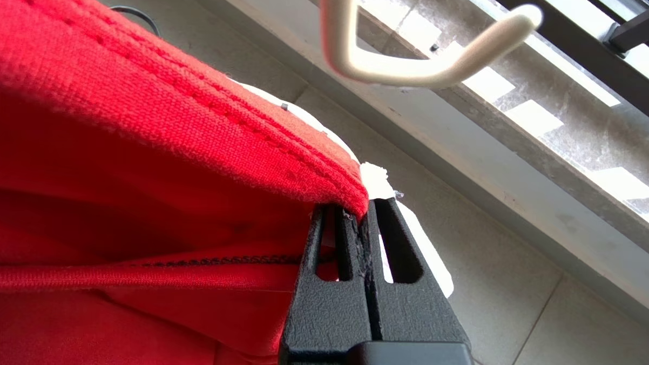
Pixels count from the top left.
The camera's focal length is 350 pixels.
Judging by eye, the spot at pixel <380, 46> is 408 mm from the camera.
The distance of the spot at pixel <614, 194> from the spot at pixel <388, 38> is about 306 mm.
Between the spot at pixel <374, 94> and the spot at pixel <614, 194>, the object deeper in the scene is the spot at pixel <374, 94>.
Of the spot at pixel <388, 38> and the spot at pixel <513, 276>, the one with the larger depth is the spot at pixel <513, 276>.
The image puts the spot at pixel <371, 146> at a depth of 654 mm.
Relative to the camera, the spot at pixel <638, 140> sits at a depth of 400 mm.
